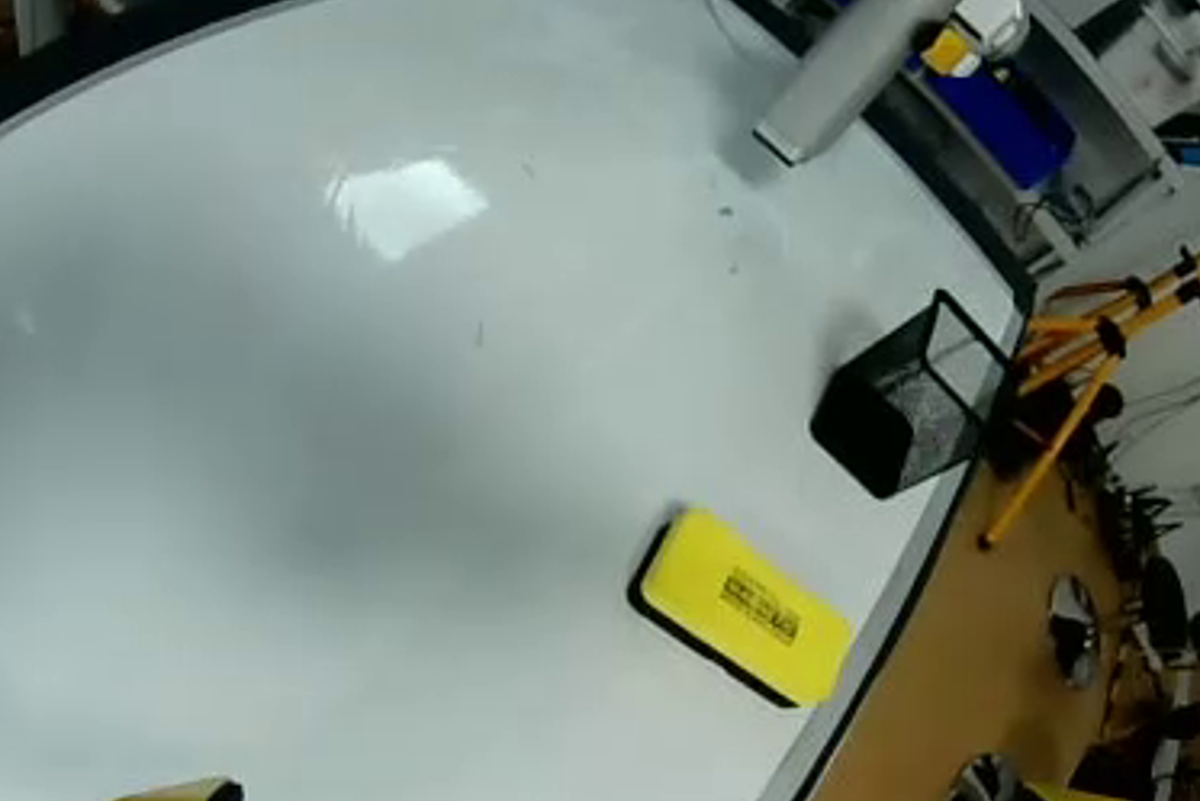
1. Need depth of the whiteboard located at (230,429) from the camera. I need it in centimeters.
25.2 centimeters
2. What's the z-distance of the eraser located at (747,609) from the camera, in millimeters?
307 millimeters
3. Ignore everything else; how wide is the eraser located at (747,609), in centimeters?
5.4 centimeters
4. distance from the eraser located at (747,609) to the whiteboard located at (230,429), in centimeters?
24.5 centimeters
